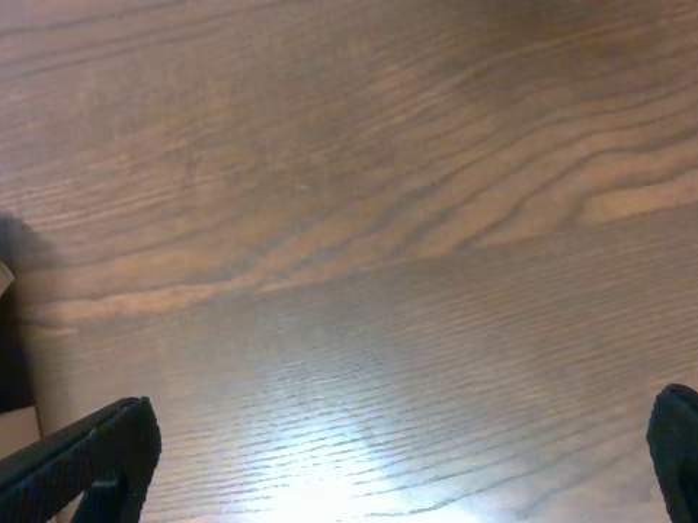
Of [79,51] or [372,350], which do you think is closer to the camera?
[372,350]

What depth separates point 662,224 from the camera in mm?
283

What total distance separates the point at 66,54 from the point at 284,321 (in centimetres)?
26.2

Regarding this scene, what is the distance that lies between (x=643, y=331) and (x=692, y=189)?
9.6cm

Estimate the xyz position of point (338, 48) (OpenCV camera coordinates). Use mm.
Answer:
(-7, -148, 329)

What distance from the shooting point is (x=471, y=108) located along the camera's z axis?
309 millimetres

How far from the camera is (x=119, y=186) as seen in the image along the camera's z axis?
0.362m

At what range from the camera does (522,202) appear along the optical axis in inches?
11.88

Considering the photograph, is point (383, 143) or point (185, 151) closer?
point (383, 143)

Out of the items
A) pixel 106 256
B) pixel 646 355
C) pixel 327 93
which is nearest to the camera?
pixel 646 355

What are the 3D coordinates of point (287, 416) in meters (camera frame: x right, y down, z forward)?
(-0.042, 0.108, 0.333)

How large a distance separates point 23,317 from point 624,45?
46.9cm

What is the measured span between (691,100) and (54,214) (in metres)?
0.453

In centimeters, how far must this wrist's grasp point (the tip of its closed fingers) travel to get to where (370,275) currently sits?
22.9

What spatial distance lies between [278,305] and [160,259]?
95mm

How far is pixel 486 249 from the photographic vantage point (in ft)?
1.005

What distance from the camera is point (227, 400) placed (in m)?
0.342

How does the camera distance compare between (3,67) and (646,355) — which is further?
(3,67)

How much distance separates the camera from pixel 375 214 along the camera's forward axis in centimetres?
32.2

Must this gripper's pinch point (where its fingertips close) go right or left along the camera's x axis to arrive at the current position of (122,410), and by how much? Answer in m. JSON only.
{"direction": "left", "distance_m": 0.047}

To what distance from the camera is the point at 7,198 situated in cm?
38.0

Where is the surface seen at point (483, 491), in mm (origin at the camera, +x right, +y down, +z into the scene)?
(89, 152, 304)

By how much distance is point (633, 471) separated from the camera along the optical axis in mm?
285

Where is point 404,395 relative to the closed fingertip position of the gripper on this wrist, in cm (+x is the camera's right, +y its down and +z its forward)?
(3.0, 5.6, 22.2)

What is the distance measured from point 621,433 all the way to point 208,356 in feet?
0.928

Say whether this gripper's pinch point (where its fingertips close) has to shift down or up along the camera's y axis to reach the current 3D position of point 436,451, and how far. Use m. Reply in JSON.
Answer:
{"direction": "down", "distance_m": 0.092}

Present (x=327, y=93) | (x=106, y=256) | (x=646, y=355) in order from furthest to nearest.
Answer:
(x=106, y=256) > (x=327, y=93) > (x=646, y=355)
